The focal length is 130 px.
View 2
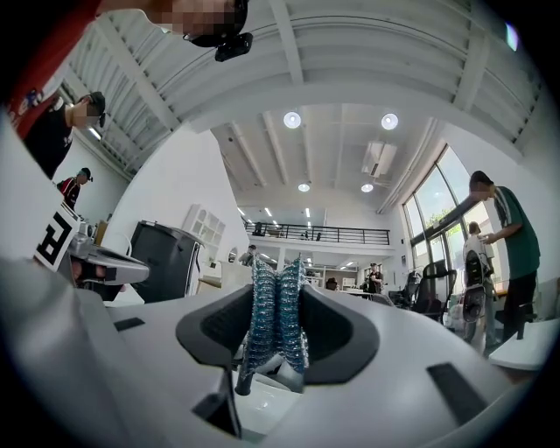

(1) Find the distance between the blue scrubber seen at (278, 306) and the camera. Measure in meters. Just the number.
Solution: 0.08
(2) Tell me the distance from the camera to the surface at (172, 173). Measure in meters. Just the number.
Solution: 1.46
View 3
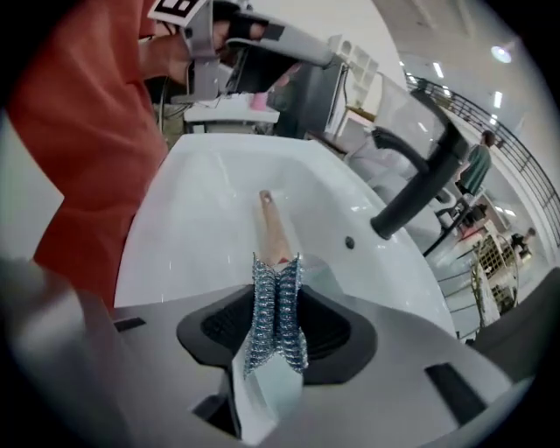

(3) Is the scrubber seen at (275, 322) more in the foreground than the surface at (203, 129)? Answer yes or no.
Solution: Yes.
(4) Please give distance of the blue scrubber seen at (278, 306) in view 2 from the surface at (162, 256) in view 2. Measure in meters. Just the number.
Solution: 1.26
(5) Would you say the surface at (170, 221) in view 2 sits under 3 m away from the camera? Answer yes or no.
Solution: Yes.
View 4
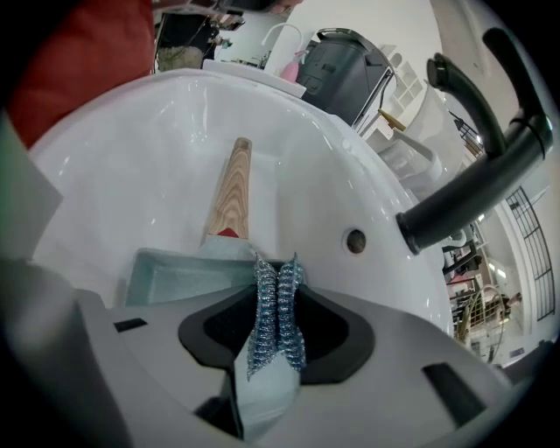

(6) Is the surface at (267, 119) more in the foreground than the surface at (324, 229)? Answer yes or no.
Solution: No.
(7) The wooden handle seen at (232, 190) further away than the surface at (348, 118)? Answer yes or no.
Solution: No.
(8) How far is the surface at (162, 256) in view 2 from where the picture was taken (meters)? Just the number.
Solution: 0.86
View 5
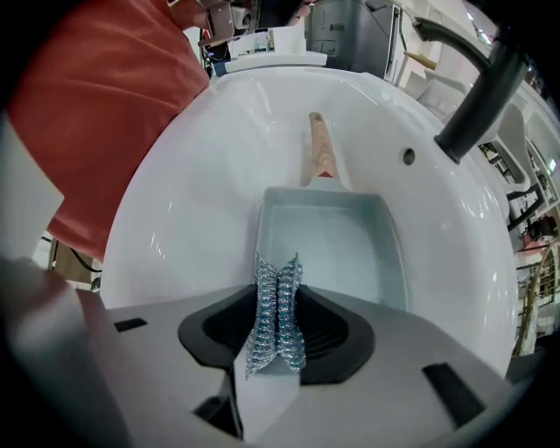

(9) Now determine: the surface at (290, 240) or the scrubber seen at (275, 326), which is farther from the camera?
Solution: surface at (290, 240)
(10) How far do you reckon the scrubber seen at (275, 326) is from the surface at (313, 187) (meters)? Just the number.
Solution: 0.15
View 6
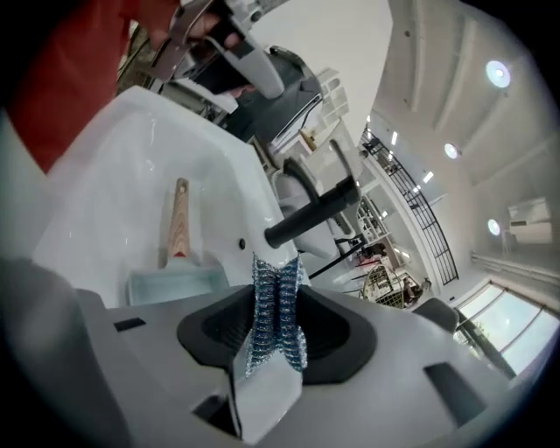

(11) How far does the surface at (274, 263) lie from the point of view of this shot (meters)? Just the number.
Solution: 0.24
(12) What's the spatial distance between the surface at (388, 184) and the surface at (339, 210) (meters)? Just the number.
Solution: 5.41
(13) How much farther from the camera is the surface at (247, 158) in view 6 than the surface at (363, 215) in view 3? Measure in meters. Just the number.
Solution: 0.16
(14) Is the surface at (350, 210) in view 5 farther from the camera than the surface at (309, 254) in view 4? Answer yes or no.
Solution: Yes.
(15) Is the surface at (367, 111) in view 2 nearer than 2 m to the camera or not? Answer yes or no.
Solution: No.
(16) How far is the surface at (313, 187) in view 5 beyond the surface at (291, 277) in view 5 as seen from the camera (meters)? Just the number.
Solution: 0.06
